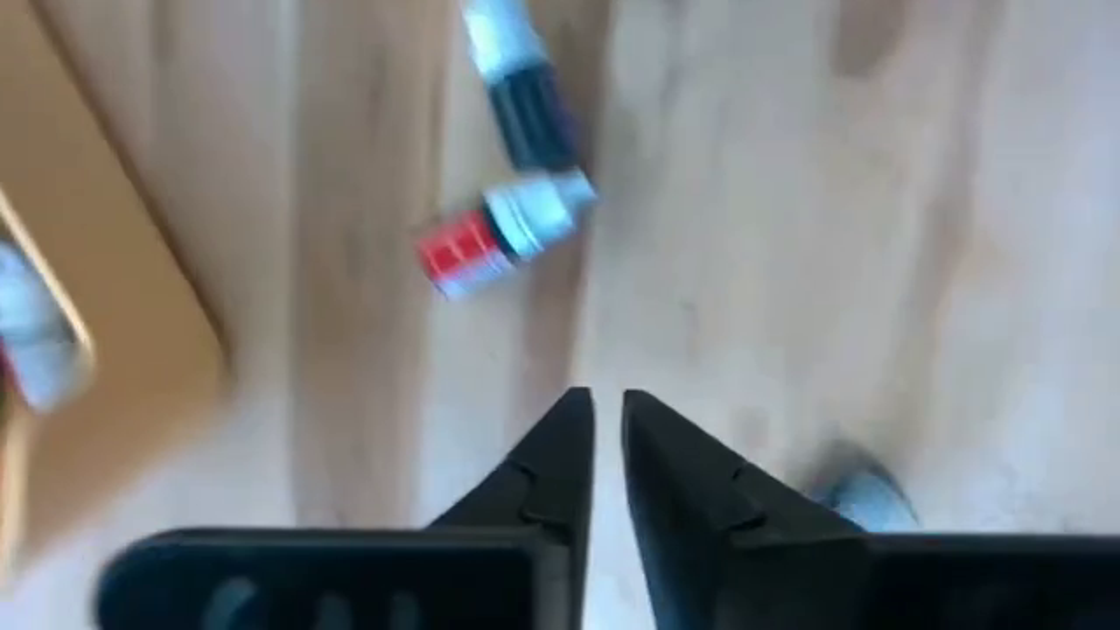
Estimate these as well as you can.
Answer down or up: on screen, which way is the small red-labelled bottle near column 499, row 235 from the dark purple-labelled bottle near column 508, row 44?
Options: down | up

down

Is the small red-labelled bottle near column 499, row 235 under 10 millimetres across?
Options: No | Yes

No

